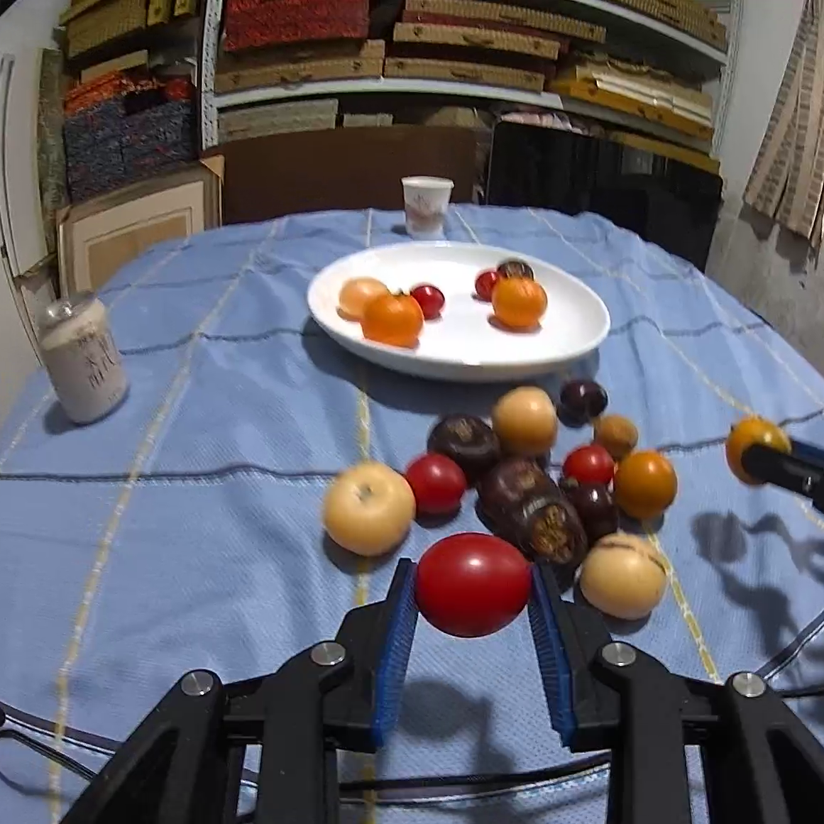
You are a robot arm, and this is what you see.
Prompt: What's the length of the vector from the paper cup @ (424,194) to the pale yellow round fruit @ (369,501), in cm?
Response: 50.9cm.

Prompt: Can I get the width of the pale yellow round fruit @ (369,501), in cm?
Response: 4.1cm.

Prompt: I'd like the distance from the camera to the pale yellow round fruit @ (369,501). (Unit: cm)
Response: 19.1cm.

